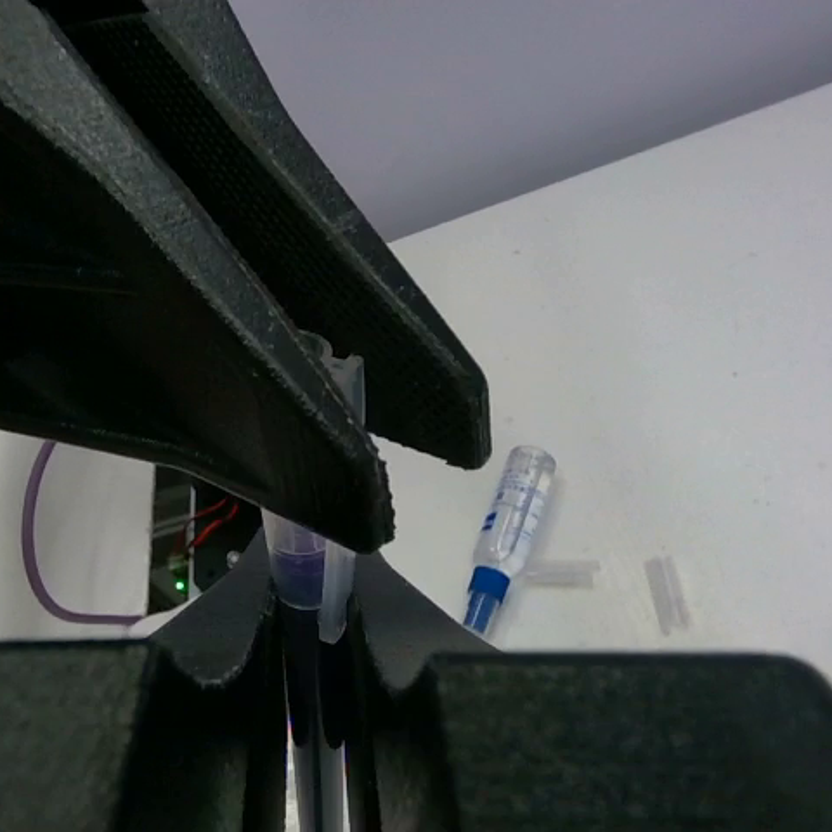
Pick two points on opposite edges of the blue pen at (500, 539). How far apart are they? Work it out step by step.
True span ≈ 3.2 cm
Opposite edges: (480, 532), (529, 549)
Span in pixels = √((529 - 480)² + (549 - 532)²) = 52 px
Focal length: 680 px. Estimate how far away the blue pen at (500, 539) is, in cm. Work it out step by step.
Distance = focal length · true span / span in pixels = 680 · 3.2 / 52 = 41.8 cm
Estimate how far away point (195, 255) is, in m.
0.072
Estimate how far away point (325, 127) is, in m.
0.647
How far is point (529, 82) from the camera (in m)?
0.632
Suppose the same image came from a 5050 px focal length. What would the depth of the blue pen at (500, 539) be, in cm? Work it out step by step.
Distance = focal length · true span / span in pixels = 5050 · 3.2 / 52 = 310.8 cm
